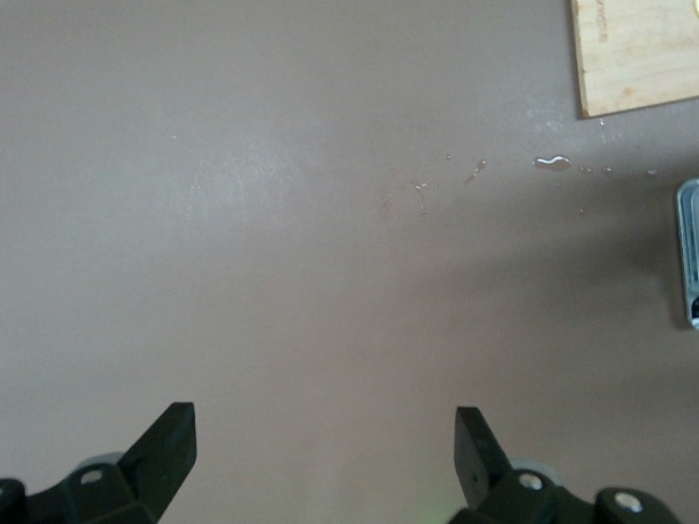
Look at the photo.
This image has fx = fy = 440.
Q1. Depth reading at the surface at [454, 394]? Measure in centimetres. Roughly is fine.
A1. The depth of the surface at [454, 394] is 63 cm.

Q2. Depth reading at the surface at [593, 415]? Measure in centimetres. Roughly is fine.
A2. The depth of the surface at [593, 415] is 63 cm.

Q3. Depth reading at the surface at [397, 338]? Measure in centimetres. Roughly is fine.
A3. The depth of the surface at [397, 338] is 62 cm.

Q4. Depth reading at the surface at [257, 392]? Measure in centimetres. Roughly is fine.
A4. The depth of the surface at [257, 392] is 64 cm.

